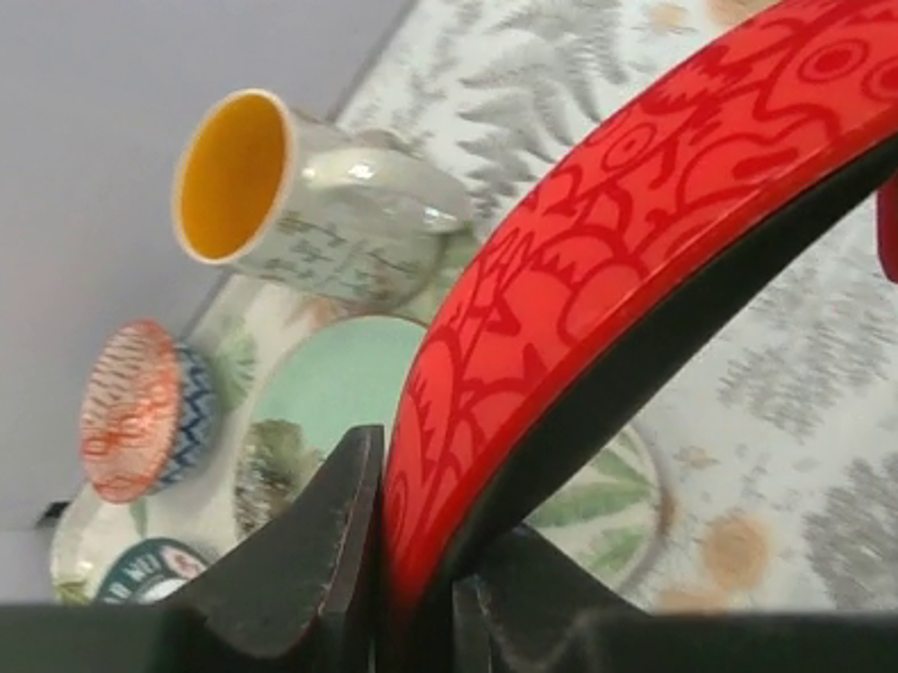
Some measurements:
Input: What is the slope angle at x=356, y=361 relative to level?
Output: 16°.
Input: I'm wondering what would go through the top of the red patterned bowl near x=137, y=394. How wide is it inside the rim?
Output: 10.9 cm.
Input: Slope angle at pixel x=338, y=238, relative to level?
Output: 89°.
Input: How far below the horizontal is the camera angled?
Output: 51°.
